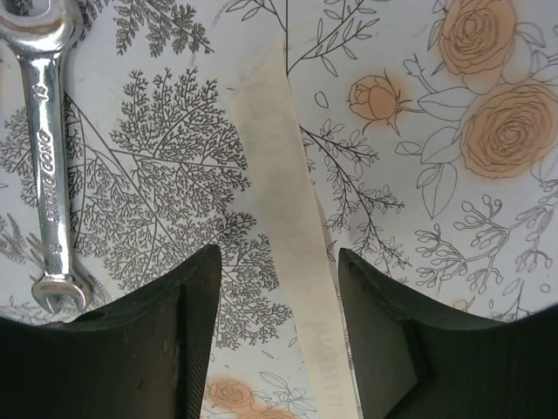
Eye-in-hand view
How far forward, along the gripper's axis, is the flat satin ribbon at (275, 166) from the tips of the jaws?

2.4 centimetres

